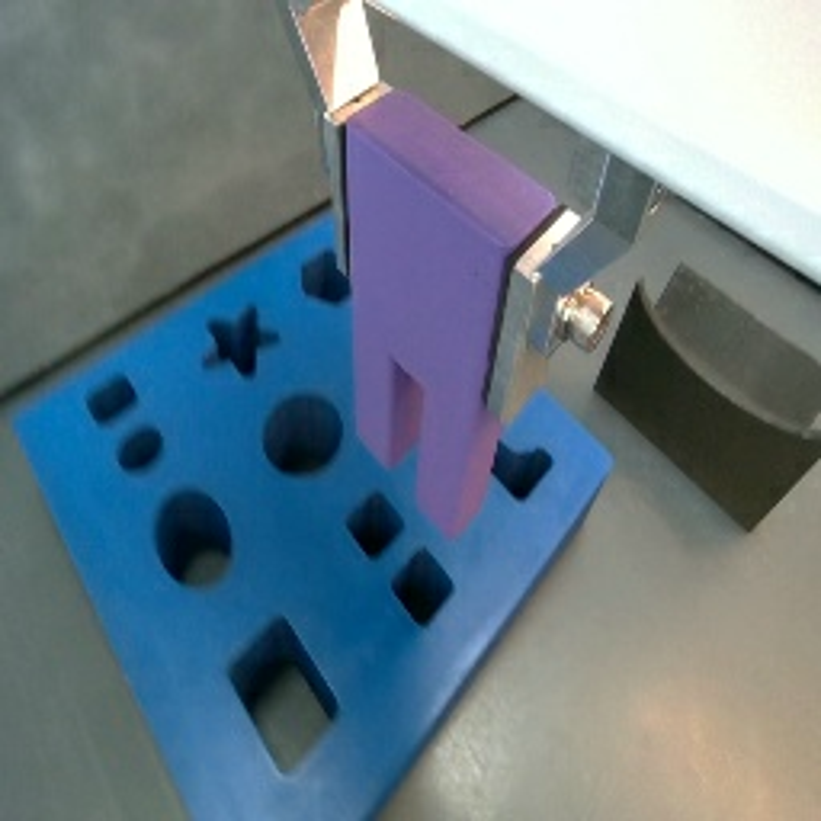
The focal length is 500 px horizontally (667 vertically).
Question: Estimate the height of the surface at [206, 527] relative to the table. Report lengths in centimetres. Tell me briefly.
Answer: Its height is 2.1cm.

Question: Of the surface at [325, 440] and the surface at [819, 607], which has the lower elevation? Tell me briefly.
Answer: It's the surface at [819, 607].

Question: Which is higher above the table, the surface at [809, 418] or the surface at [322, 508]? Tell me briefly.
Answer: It's the surface at [322, 508].

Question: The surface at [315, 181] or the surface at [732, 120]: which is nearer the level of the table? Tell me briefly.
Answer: It's the surface at [315, 181].

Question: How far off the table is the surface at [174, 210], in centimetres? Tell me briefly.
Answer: Its height is 3.6cm.

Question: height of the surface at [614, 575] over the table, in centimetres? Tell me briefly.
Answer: Its height is 0.0cm.

